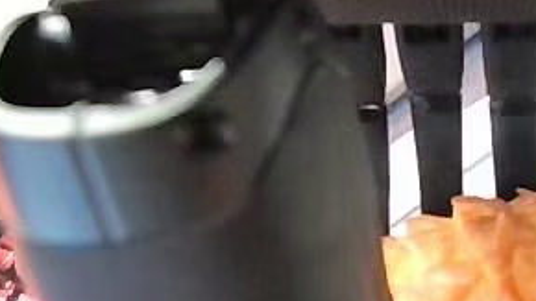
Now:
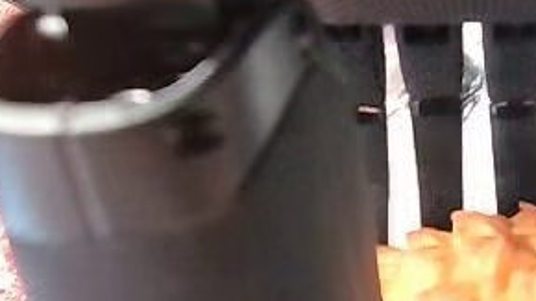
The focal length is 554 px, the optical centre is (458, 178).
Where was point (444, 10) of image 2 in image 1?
on the gripper
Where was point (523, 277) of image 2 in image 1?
moved
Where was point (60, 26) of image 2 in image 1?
on the gripper
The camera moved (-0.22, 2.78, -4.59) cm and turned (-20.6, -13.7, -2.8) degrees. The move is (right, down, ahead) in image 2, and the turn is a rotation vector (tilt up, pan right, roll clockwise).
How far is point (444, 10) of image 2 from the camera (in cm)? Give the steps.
Match in image 1: it moves with the camera, so can't triangulate
Depth ≈ 6.7 cm
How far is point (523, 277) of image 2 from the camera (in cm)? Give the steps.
Match in image 1: it moved, so can't triangulate
Depth ≈ 9.9 cm
